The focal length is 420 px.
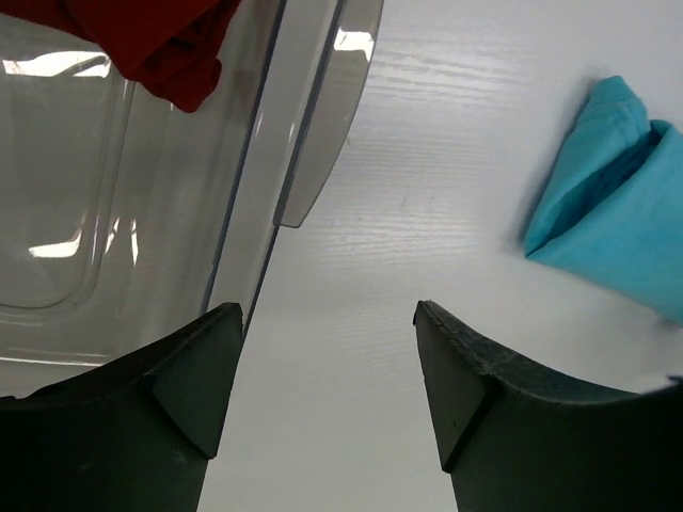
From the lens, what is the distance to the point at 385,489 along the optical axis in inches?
13.28

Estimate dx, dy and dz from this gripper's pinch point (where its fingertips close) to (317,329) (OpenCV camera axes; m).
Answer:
(-0.011, 0.025, 0.110)

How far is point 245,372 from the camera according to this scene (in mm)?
257

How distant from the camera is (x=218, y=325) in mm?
122

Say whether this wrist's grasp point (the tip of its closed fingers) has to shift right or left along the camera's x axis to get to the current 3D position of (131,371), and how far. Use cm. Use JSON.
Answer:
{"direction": "left", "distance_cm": 3.7}

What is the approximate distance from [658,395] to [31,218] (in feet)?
0.77

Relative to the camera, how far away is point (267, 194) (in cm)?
21.9

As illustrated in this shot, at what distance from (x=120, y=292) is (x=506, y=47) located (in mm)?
244

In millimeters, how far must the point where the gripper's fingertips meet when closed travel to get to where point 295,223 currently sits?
91

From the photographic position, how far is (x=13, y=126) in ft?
0.58

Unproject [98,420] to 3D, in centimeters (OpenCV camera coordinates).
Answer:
(-3.8, 2.4, 6.4)

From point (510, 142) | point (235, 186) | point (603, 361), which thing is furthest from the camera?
point (603, 361)

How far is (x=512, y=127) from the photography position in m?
0.24

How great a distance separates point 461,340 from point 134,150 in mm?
172

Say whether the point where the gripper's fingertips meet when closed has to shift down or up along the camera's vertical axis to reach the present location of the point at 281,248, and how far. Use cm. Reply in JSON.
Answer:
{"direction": "up", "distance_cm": 2.4}

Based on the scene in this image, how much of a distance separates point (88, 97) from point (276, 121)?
83 mm

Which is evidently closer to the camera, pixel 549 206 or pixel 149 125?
pixel 149 125

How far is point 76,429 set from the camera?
5.8 cm

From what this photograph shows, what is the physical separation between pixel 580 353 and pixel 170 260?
1.049 ft

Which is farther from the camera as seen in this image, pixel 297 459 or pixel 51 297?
pixel 297 459

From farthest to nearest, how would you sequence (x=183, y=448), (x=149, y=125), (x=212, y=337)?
(x=149, y=125)
(x=212, y=337)
(x=183, y=448)

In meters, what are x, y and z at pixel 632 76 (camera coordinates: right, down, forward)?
(0.175, -0.113, 0.252)

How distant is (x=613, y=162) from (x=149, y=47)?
0.810 feet

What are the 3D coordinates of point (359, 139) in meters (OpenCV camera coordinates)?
(0.008, -0.065, 0.221)

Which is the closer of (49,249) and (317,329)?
(49,249)

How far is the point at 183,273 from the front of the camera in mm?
223

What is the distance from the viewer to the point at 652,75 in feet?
0.84
